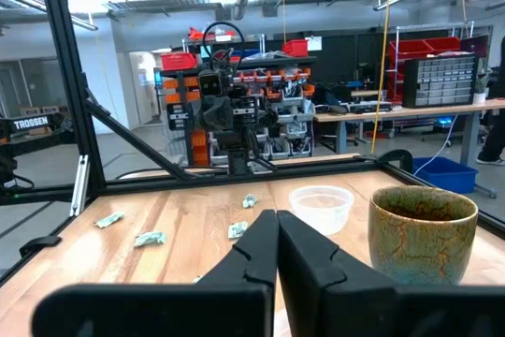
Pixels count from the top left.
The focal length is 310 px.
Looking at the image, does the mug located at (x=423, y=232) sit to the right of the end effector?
Yes.

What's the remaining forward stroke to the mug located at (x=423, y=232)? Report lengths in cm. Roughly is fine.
Approx. 15 cm.

